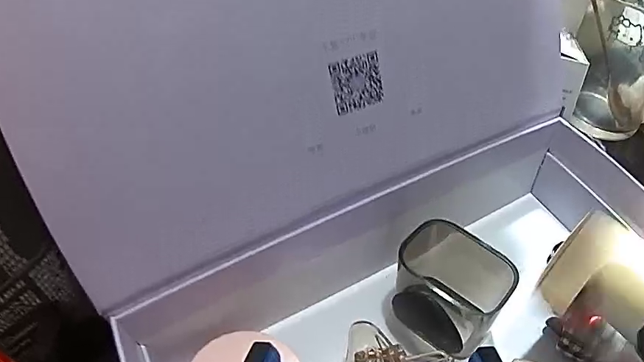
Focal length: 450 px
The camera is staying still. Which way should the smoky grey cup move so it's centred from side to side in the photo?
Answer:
Left
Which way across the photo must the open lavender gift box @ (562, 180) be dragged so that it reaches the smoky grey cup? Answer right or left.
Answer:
Left
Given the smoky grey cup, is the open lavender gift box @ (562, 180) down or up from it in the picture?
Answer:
Up
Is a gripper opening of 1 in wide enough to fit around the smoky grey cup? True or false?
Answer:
False
